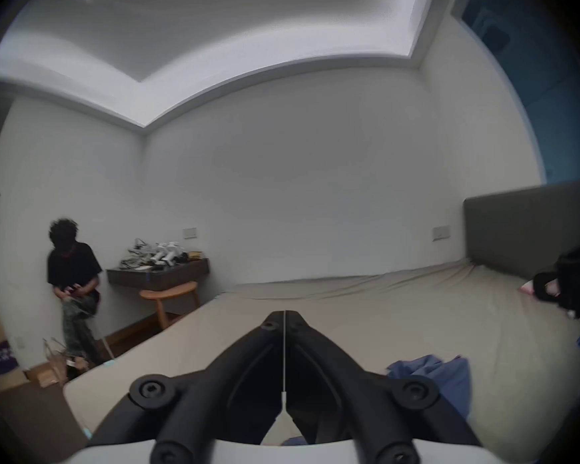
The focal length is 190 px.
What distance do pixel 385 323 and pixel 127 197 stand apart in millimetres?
2514

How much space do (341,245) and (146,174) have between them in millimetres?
2301

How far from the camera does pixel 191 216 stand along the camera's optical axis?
1651mm

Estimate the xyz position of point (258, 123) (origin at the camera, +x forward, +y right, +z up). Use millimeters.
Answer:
(1469, -276, 957)

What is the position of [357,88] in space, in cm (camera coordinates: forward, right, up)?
(127.8, 59.8, 125.2)

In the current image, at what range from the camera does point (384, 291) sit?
39.18 inches

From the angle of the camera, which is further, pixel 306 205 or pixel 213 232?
pixel 213 232

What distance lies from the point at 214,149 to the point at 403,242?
5.914 feet

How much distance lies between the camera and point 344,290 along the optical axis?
1136 mm

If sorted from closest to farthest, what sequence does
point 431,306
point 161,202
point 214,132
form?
point 431,306 < point 214,132 < point 161,202

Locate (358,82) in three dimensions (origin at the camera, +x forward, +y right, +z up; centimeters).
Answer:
(126.9, 62.2, 133.2)

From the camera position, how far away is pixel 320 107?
135.5cm

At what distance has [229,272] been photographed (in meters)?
1.597

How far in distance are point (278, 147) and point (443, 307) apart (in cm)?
153.8

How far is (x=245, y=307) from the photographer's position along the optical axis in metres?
1.058

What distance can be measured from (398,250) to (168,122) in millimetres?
2715

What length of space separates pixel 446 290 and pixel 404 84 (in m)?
1.723

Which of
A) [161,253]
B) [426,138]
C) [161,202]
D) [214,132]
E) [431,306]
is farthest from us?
[161,202]

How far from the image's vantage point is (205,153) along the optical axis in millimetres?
1587

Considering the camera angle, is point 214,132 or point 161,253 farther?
point 214,132

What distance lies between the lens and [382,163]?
128.4cm

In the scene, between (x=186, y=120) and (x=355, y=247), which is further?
(x=186, y=120)

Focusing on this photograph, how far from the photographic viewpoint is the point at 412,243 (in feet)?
4.138
